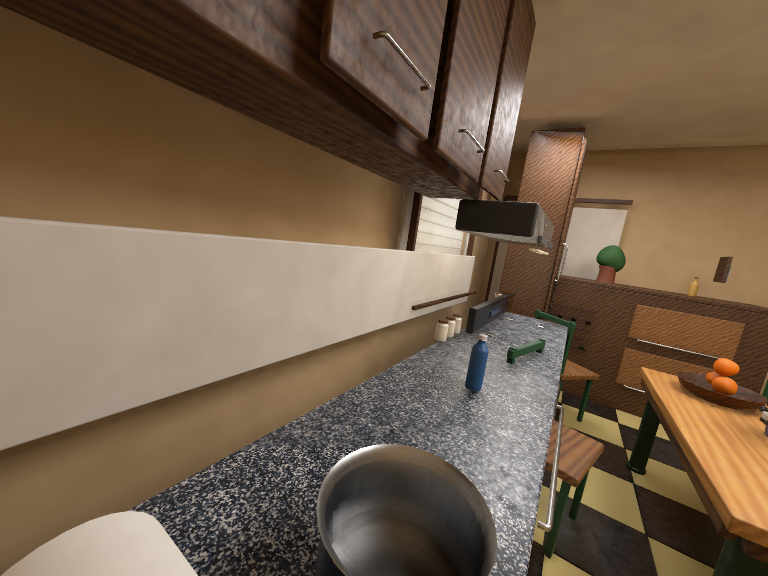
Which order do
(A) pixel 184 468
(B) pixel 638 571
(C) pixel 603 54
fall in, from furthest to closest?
(C) pixel 603 54
(B) pixel 638 571
(A) pixel 184 468

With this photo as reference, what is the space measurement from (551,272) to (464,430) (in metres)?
2.903

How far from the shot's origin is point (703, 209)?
3.442 metres

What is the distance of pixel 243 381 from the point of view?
1.481 meters

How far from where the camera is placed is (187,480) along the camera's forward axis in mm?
676

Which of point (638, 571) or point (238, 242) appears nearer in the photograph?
point (238, 242)

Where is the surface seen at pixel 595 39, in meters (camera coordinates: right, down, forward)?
(1.423, -1.672, 2.026)

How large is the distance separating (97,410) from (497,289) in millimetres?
4583

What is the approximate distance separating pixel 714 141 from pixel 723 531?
4068 millimetres

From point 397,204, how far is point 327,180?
0.773 meters

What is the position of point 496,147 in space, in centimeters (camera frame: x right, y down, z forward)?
(63.7, -79.6, 170.6)

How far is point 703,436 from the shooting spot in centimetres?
143.8

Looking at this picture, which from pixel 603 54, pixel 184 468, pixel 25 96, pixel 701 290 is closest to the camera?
pixel 25 96

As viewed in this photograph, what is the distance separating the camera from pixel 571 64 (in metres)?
2.314

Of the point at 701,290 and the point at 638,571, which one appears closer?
the point at 638,571

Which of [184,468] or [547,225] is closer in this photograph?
[184,468]

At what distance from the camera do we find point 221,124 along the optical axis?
3.817 ft

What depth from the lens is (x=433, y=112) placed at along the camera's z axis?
1224 mm

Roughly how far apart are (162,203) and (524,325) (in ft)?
8.771

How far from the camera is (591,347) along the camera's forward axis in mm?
3395

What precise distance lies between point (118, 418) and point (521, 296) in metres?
3.561

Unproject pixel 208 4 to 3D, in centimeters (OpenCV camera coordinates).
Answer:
(-30.0, -48.4, 51.4)

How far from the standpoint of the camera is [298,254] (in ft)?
4.142
